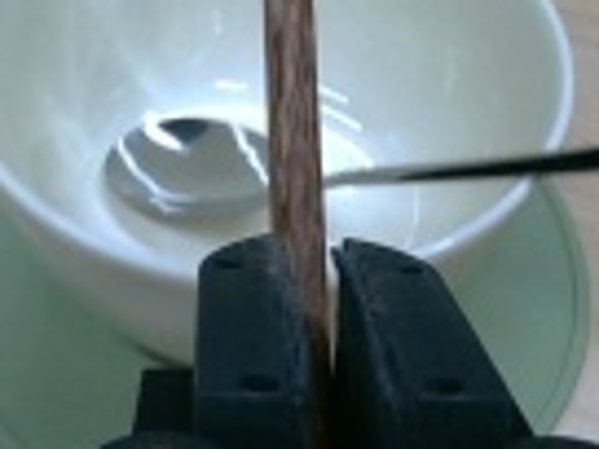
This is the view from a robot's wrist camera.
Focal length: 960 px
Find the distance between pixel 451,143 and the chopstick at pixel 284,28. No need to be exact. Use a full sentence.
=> Measured in 3D, the distance from pixel 451,143 to the chopstick at pixel 284,28 is 12 cm.
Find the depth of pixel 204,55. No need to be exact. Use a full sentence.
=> Pixel 204,55 lies at roughly 25 cm from the camera.
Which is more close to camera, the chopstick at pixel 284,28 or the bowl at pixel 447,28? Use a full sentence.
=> Out of the chopstick at pixel 284,28 and the bowl at pixel 447,28, closest to the camera is the chopstick.
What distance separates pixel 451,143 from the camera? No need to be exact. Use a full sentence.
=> The depth of pixel 451,143 is 23 cm.
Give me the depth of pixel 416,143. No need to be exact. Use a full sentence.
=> In camera coordinates, pixel 416,143 has a depth of 24 cm.
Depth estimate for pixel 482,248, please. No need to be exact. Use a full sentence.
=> The scene depth at pixel 482,248 is 17 cm.
